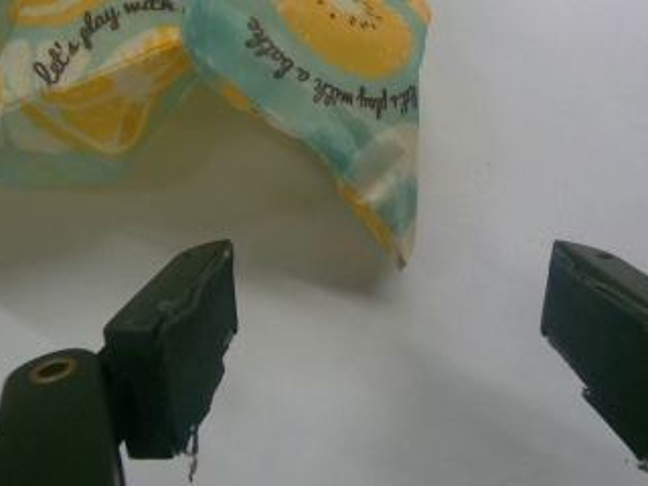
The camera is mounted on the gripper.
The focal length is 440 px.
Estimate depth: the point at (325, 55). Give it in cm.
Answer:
approx. 10.6 centimetres
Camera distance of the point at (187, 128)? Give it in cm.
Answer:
approx. 19.6 centimetres
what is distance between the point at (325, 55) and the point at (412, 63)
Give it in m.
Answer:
approx. 0.029 metres
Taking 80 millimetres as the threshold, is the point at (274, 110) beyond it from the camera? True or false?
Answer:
true
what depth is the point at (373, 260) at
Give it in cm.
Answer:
approx. 15.9 centimetres
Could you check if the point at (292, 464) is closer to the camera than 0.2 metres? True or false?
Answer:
true
